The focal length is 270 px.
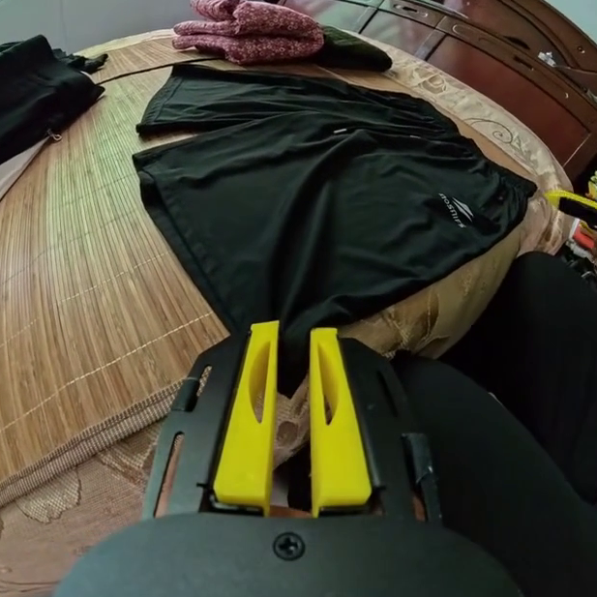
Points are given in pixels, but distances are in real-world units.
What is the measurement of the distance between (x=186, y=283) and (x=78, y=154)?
291 millimetres

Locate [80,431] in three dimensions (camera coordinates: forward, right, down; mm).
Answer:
(113, -126, 73)

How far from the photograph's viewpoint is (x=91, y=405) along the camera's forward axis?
0.402 ft

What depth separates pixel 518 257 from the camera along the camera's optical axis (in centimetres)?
31.1

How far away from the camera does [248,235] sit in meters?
0.211

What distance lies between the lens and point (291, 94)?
0.396 m

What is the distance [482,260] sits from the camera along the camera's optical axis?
27.2cm

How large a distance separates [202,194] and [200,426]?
0.706 ft

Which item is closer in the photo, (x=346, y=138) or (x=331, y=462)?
(x=331, y=462)

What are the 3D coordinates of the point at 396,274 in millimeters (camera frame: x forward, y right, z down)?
(216, 80, -21)

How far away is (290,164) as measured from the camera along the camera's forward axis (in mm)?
272

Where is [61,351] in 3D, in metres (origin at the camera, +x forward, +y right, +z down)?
(0.136, -0.157, 0.030)

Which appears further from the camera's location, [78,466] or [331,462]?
[78,466]

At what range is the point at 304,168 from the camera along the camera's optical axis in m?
0.269

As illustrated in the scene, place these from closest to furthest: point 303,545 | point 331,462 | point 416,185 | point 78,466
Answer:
point 303,545 < point 331,462 < point 78,466 < point 416,185

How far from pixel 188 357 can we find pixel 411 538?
0.480ft

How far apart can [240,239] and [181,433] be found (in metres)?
0.164

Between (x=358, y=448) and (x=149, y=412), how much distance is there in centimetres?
12.1

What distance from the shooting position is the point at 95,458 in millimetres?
110

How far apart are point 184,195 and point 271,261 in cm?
10.9

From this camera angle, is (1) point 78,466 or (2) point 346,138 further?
(2) point 346,138

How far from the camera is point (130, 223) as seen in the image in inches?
8.05

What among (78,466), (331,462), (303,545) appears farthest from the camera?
(78,466)
